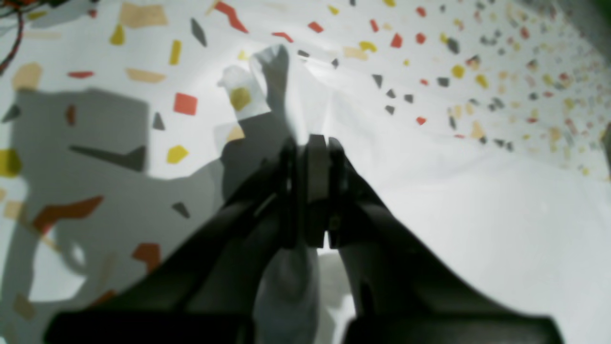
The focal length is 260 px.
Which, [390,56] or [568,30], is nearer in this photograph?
[390,56]

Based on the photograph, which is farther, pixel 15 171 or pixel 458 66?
pixel 458 66

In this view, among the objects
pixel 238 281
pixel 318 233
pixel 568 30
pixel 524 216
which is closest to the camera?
pixel 238 281

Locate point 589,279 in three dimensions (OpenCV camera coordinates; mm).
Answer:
(228, 85, 207)

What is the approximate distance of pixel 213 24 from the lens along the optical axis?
0.458 feet

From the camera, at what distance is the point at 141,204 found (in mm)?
104

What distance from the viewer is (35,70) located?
0.103 metres

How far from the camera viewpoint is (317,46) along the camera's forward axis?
0.163 meters

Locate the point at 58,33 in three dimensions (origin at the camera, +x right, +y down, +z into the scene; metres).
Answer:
(-0.109, -0.061, 0.110)

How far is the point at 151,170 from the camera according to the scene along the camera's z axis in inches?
4.28

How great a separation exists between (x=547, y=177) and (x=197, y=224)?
0.910 ft

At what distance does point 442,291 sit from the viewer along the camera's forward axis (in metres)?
0.052

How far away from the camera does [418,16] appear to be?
20.6cm

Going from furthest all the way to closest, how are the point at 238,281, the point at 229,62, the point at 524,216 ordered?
1. the point at 524,216
2. the point at 229,62
3. the point at 238,281

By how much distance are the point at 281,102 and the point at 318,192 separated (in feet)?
0.216

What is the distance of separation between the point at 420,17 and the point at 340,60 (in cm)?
9.5

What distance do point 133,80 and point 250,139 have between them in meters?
0.057

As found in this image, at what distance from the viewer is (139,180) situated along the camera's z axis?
0.106 metres

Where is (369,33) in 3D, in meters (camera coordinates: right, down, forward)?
(0.042, -0.100, 0.184)

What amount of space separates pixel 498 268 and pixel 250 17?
22.2 centimetres

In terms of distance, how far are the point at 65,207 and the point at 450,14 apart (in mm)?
291

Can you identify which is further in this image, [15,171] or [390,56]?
[390,56]

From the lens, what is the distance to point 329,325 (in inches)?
4.74
